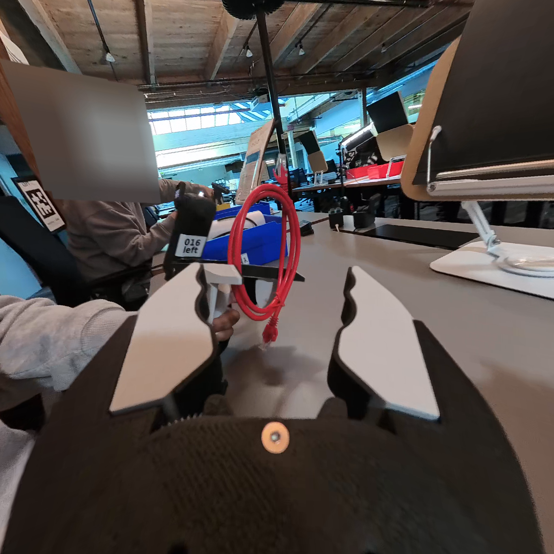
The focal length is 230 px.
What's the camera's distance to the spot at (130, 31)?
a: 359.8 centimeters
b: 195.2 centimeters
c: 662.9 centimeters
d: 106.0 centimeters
a
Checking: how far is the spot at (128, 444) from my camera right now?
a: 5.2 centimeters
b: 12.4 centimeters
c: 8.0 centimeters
a
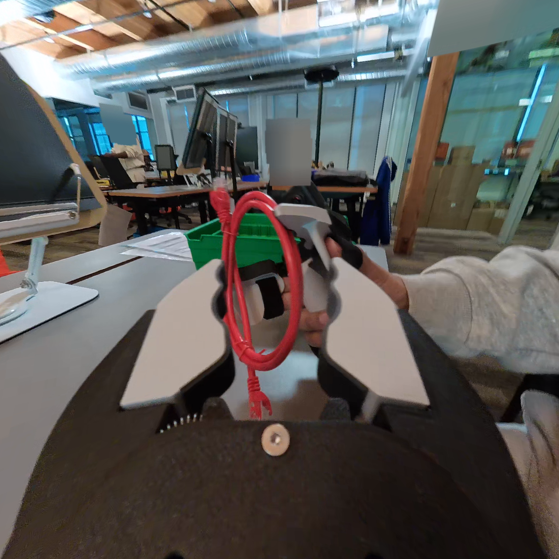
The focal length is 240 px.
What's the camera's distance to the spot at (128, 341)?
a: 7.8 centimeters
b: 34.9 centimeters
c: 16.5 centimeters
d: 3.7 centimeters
a
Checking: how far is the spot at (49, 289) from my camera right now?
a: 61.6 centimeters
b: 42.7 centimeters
b
